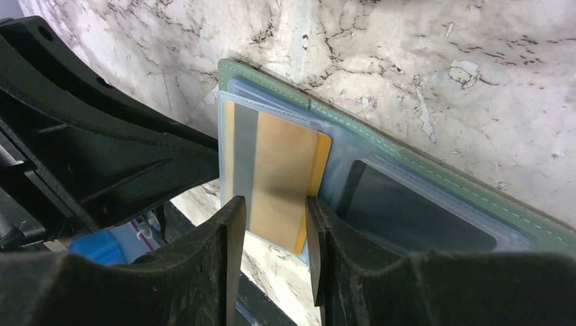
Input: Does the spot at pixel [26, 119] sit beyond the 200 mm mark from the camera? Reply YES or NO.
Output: NO.
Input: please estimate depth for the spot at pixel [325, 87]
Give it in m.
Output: 0.124 m.
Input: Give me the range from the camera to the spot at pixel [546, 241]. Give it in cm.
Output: 8.9 cm.
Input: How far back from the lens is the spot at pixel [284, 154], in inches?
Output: 5.5 in.
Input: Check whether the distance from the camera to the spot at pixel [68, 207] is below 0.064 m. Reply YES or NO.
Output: NO.
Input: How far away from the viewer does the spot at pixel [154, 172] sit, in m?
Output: 0.165 m.
